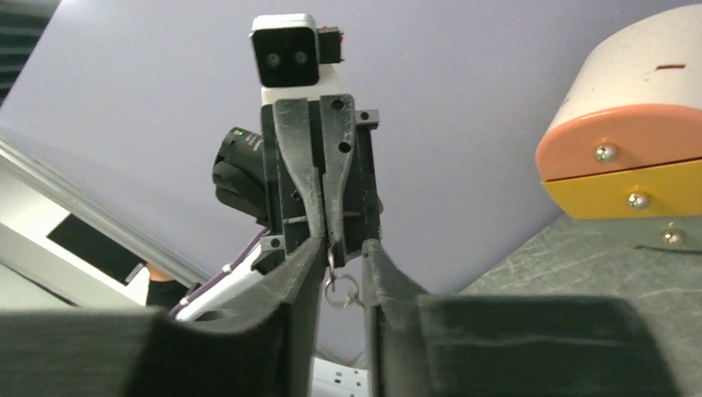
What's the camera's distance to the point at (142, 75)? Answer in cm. 64.0 centimetres.
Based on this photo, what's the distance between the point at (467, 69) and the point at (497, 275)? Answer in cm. 38.9 centimetres.
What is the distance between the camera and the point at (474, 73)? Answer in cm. 61.4 centimetres.
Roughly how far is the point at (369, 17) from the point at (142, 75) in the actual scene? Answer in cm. 39.4 centimetres.
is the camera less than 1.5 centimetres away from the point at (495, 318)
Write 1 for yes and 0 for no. 0
